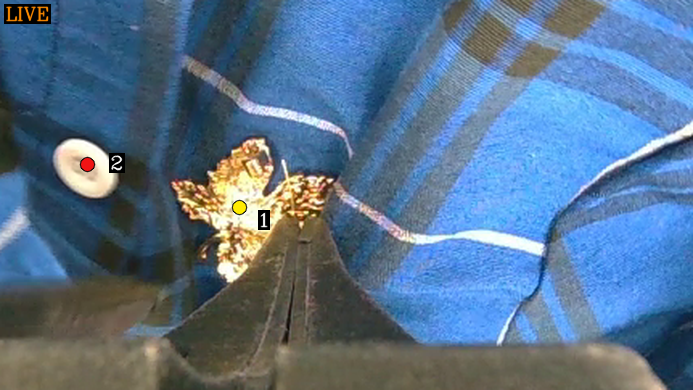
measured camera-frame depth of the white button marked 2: 13 cm.
